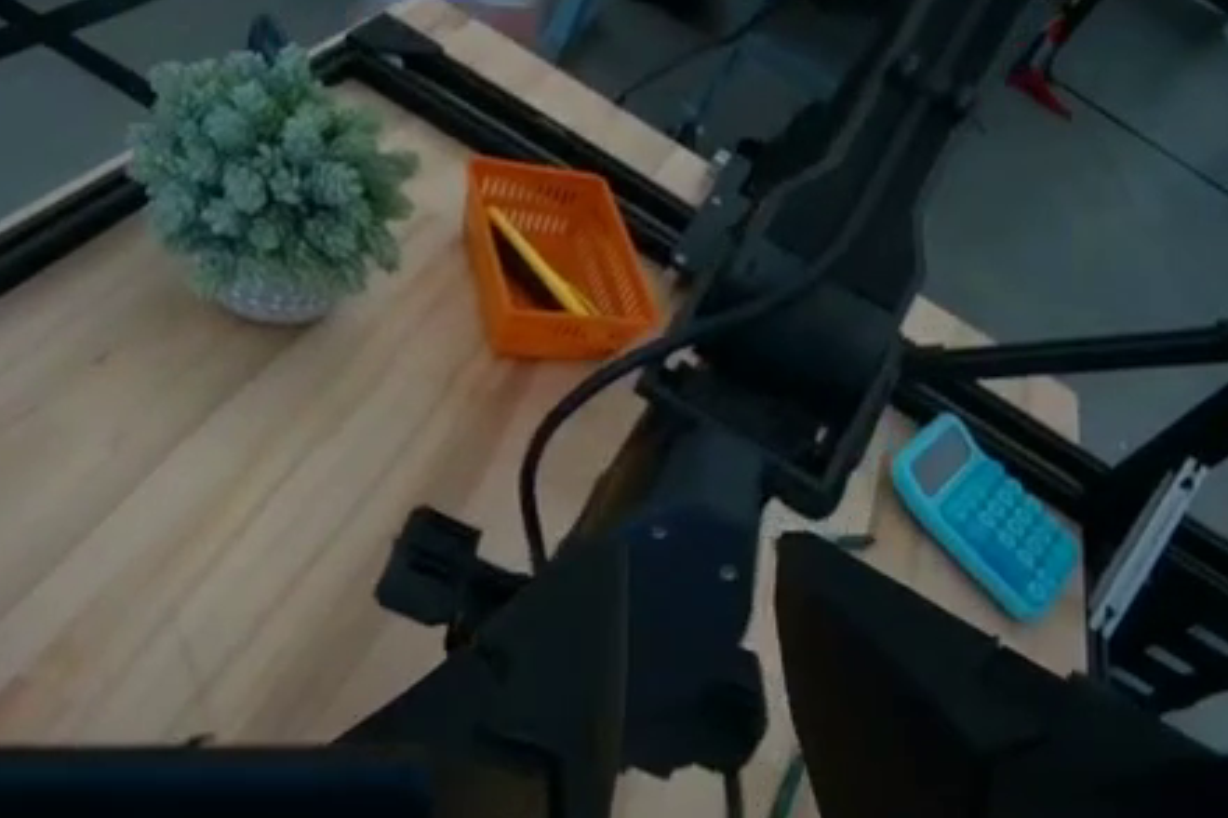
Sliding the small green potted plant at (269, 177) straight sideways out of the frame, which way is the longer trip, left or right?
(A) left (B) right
(B) right
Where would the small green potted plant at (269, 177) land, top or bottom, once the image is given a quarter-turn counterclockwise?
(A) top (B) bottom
(B) bottom
